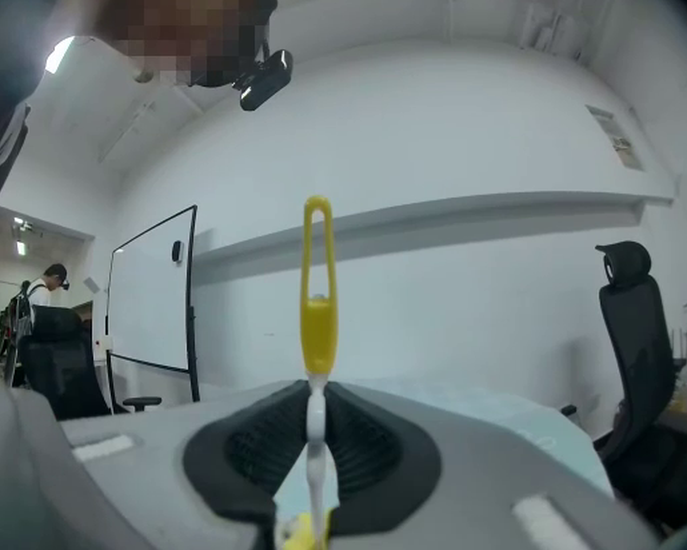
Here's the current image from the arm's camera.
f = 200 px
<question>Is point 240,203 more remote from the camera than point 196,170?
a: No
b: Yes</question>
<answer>a: No</answer>
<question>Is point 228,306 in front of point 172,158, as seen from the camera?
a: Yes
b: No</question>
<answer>a: Yes</answer>
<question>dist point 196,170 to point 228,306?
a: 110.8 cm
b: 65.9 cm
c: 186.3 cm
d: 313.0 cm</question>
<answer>a: 110.8 cm</answer>
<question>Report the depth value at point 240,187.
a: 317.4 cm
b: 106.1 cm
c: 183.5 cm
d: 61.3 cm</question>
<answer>b: 106.1 cm</answer>
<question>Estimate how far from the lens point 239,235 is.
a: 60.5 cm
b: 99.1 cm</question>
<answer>b: 99.1 cm</answer>
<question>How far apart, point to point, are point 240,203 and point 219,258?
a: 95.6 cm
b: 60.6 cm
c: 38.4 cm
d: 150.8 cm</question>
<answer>c: 38.4 cm</answer>
